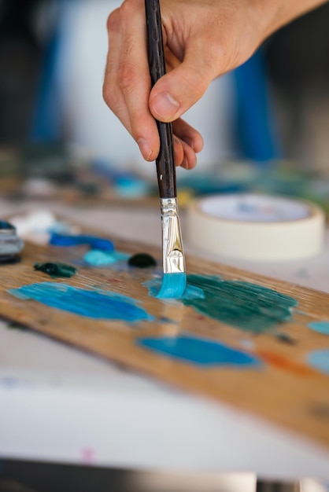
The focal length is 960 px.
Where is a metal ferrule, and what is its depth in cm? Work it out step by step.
Position in the image: (171, 237)
Edges: (168, 198), (175, 273)
Span in the image = √((175 − 168)² + (273 − 198)²) = 75 px
Physical span ≈ 5.0 cm
Distance from the camera = focal length × physical span / span in the image = 960 × 5.0 / 75 = 64.0 cm
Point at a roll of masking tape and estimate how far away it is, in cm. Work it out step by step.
Position in the image: (256, 227)
Edges: (188, 222), (323, 232)
Span in the image = √((323 − 188)² + (232 − 222)²) = 135 px
Physical span ≈ 10.8 cm
Distance from the camera = focal length × physical span / span in the image = 960 × 10.8 / 135 = 76.8 cm
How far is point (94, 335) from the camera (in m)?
0.561
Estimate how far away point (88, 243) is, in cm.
75.3
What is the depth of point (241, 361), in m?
0.536
